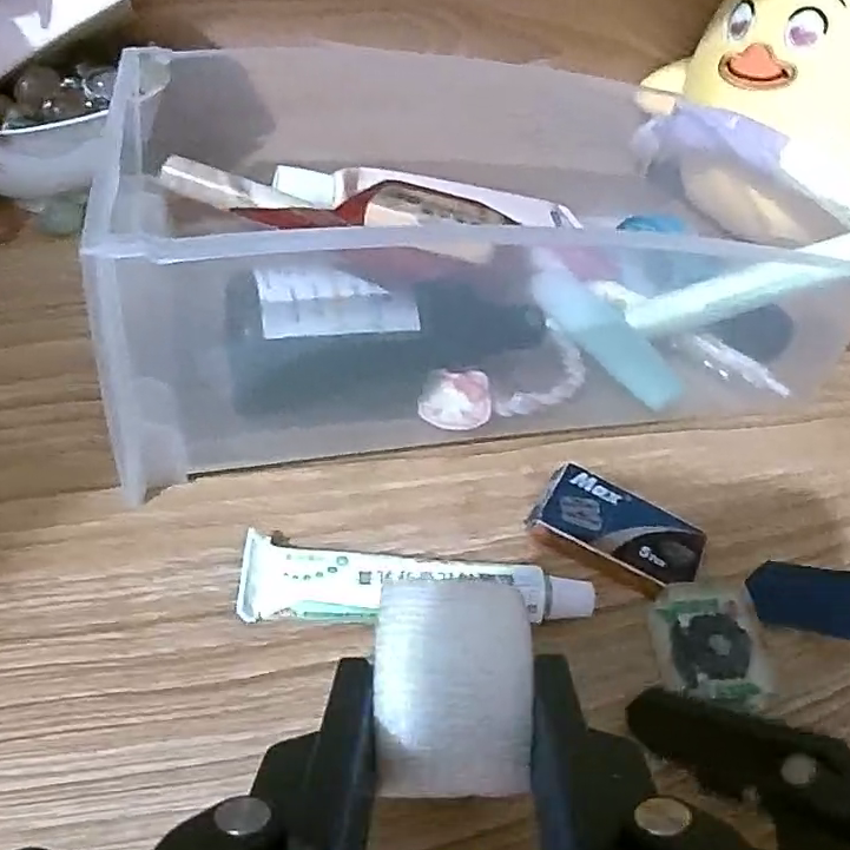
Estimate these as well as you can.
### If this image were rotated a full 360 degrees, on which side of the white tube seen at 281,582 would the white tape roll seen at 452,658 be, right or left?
right

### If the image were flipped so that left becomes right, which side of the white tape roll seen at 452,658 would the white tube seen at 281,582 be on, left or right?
right

